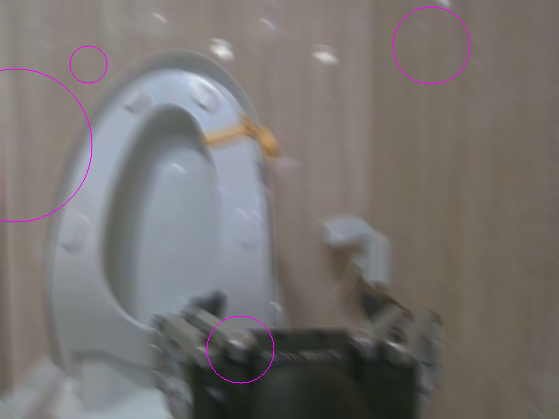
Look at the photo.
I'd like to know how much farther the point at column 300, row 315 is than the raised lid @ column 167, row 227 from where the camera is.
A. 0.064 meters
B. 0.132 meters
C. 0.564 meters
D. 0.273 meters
D.
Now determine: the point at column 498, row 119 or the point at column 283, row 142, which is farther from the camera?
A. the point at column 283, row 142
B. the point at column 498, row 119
A.
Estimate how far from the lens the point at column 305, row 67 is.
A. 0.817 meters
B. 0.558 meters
A.
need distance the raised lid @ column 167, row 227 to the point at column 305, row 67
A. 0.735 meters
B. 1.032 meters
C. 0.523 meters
C.
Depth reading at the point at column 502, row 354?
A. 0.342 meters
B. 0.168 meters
A.
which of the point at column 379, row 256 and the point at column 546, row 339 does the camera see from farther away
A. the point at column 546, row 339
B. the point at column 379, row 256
B.
